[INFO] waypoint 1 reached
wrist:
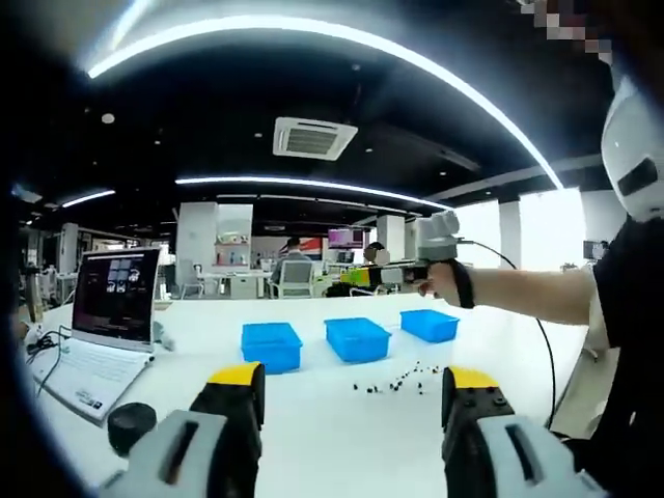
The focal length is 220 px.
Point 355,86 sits 1.53 meters from the camera.
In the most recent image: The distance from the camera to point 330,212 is 4.90 meters.
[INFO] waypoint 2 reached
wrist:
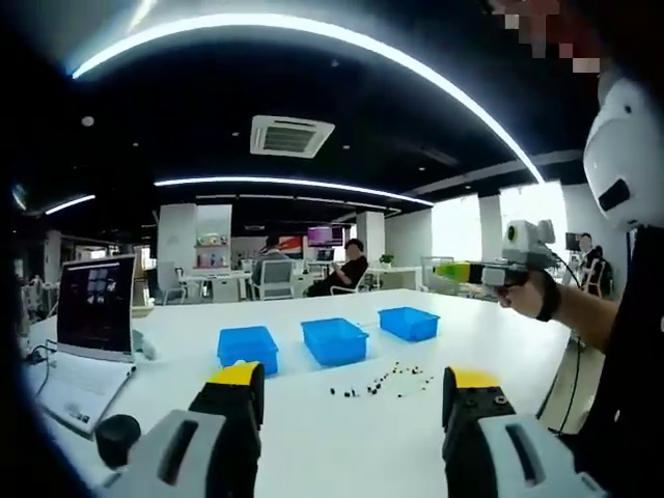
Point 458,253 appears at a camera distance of 4.37 meters.
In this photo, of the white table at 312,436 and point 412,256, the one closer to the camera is the white table at 312,436.
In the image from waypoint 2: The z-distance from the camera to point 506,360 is 0.35 meters.
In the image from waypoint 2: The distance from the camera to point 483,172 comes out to 3.06 meters.
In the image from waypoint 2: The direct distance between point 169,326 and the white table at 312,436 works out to 0.69 meters.
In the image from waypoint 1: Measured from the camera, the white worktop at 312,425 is 0.23 meters away.
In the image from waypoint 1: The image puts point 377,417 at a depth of 0.25 meters.
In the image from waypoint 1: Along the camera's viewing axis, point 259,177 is 3.38 meters out.
